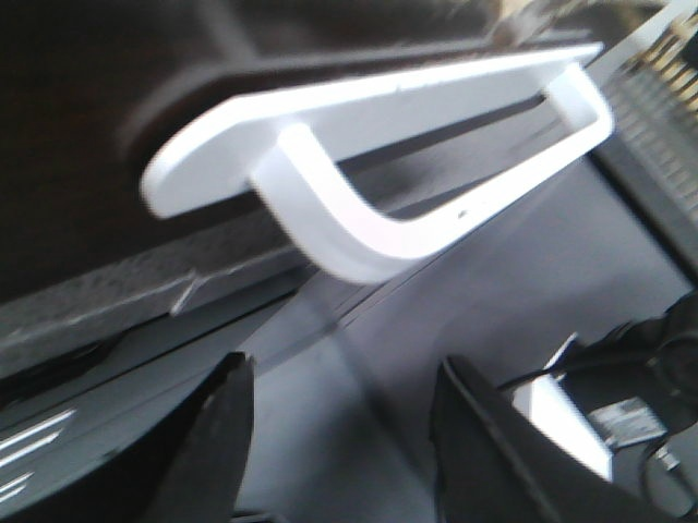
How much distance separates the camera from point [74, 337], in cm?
Approximately 12 cm.
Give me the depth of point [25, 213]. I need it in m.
About 0.08 m.
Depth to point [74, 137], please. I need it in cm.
Estimated at 7 cm.
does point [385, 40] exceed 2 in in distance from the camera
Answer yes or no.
Yes.
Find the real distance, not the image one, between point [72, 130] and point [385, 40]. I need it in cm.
Estimated: 6 cm.
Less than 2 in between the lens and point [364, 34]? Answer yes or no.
No.
